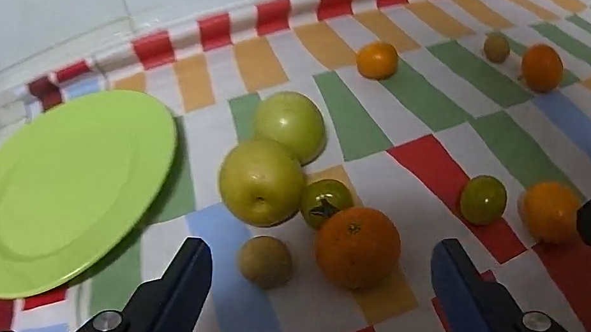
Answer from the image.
<question>To swap the small yellow fruit near (x=263, y=257) and the large orange near (x=359, y=240), which way should someone at the camera slide the small yellow fruit near (x=263, y=257), right or left?</question>
<answer>right</answer>
<question>If a scanner read this picture from top to bottom, which of the small yellow fruit near (x=263, y=257) or the green tomato near (x=483, y=197) would get scanned last?</question>
<answer>the small yellow fruit</answer>
<question>Starting at the large orange near (x=359, y=240) in the picture, which direction, right or left, leads horizontally to the small yellow fruit near (x=263, y=257)?</question>
<answer>left</answer>
